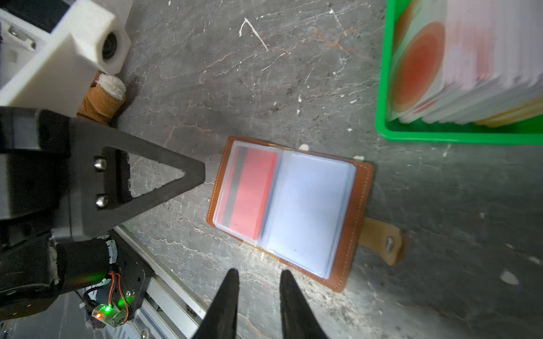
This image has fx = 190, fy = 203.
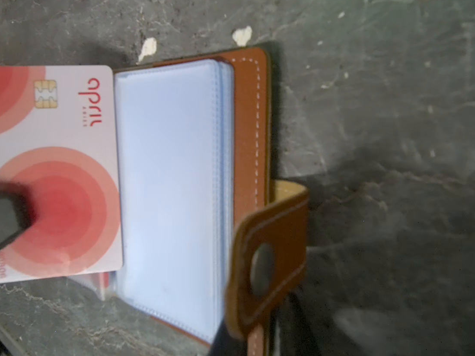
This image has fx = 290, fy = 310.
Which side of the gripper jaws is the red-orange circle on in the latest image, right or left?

left

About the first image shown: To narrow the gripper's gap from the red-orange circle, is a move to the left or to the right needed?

right

